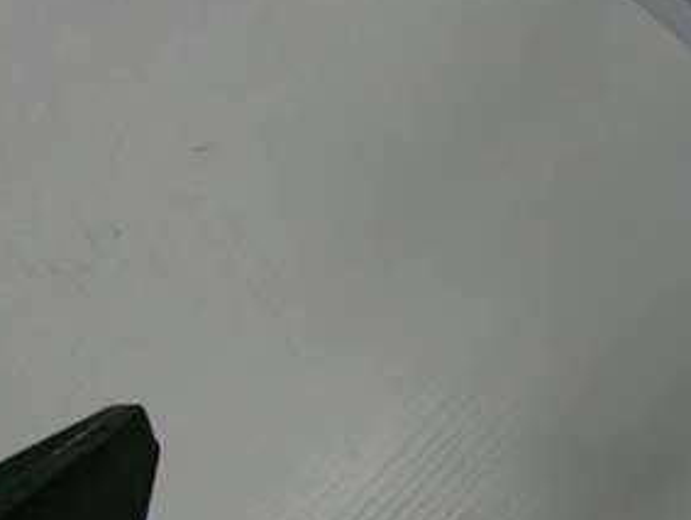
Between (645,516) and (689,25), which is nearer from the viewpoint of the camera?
(645,516)

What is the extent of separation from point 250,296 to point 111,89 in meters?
0.124

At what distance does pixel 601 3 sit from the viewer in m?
0.408

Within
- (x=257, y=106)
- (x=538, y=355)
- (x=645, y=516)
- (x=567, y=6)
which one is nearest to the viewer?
(x=645, y=516)

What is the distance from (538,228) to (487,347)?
0.054m

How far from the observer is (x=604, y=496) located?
14.47 inches

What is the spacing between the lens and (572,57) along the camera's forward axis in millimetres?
406

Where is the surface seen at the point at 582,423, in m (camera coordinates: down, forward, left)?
(0.065, 0.375, -0.094)

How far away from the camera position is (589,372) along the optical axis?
0.378 m

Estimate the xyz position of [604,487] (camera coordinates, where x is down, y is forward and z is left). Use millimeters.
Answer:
(89, 368, -102)

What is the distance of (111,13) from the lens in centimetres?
47.3

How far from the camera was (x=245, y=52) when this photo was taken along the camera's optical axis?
44.9 cm

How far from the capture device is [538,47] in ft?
1.350

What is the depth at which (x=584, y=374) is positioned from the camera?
37.9cm

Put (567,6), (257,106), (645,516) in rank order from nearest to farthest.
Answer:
(645,516), (567,6), (257,106)

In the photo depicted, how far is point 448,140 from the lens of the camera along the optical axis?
1.359ft

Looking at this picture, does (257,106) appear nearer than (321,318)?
No

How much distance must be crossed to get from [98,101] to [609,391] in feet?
0.883

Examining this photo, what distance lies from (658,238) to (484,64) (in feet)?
0.349

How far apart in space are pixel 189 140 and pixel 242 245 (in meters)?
0.057

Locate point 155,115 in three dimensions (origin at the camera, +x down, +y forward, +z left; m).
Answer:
(-0.066, 0.456, 0.087)

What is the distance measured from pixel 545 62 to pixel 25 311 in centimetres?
26.0

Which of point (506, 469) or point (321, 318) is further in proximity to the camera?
point (321, 318)
